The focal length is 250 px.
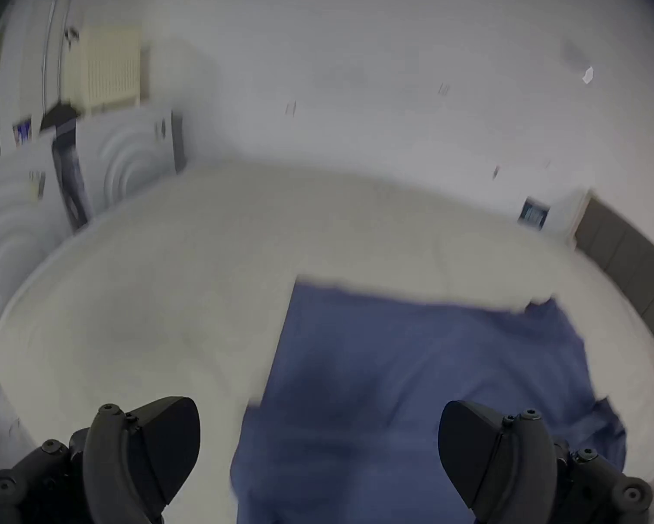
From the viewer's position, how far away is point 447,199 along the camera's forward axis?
38.24 inches

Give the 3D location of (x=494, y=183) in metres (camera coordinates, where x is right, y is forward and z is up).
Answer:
(0.792, 0.968, 0.390)

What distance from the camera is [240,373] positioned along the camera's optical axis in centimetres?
27.0

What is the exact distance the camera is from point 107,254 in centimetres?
42.0

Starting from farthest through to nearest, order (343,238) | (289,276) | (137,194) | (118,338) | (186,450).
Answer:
(137,194) → (343,238) → (289,276) → (118,338) → (186,450)

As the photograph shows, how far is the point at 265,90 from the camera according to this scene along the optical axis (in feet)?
3.108

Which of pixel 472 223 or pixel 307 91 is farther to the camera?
pixel 307 91

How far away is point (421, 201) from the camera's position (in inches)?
34.21

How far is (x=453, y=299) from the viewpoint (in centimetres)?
42.8

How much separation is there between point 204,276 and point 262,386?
0.763 feet

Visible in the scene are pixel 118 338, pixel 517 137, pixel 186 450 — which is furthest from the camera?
pixel 517 137

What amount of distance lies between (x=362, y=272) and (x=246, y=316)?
0.735 ft

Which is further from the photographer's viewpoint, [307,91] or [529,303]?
[307,91]

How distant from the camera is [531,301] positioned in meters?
0.451

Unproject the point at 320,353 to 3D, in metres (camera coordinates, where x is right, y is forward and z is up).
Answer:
(-0.009, 0.310, -0.119)

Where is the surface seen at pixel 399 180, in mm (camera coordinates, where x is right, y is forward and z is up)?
(333, 1073, 378)

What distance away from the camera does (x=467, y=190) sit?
3.354 feet

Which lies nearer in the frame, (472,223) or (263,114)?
(472,223)

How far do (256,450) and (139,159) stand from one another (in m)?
1.170

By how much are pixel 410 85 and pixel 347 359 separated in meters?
1.072

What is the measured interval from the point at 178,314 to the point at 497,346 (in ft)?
1.721

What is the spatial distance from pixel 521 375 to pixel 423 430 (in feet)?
0.718

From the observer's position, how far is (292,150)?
3.567 ft
